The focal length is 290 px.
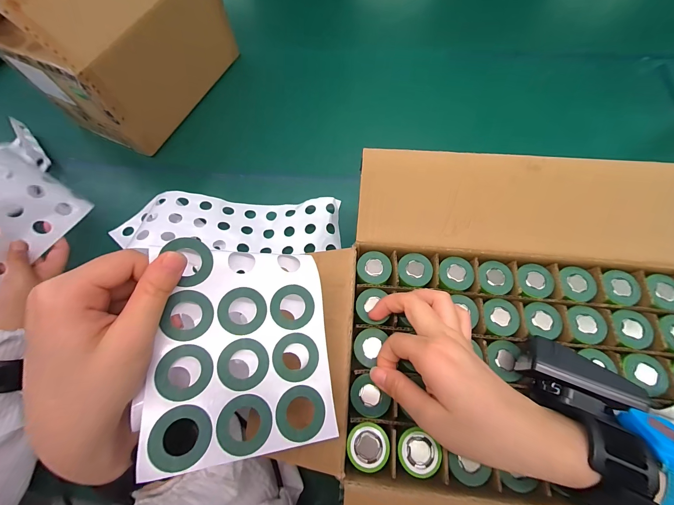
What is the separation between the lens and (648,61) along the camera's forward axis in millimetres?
565

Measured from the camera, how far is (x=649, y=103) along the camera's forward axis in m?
0.532

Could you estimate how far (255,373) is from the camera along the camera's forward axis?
0.620ft

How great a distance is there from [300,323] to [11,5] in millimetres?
491

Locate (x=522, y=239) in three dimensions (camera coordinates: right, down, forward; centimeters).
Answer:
(17.2, -1.2, 27.0)

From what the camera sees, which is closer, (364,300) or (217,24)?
(364,300)

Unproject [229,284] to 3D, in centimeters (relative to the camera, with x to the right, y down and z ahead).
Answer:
(-7.3, 2.2, 19.7)

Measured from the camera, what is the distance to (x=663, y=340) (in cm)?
24.5

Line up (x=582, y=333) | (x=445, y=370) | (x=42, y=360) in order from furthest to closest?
(x=582, y=333) > (x=445, y=370) > (x=42, y=360)

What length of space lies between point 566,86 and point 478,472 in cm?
69.3

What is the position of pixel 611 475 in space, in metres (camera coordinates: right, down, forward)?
(0.148, 0.121, 0.157)

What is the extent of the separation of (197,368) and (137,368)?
31 mm

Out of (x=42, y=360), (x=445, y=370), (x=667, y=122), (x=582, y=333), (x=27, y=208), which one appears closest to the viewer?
(x=42, y=360)

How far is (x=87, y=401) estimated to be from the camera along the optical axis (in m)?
0.142

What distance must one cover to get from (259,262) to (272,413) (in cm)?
9.8

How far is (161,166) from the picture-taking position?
541mm

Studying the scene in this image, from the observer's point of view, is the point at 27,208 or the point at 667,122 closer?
the point at 27,208

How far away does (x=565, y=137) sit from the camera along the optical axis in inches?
22.55

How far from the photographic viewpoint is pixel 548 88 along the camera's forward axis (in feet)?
1.903

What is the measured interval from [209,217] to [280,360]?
1.033 ft

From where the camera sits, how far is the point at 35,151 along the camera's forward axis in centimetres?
51.0

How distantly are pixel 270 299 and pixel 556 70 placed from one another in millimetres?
723

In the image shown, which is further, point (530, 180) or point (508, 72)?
point (508, 72)
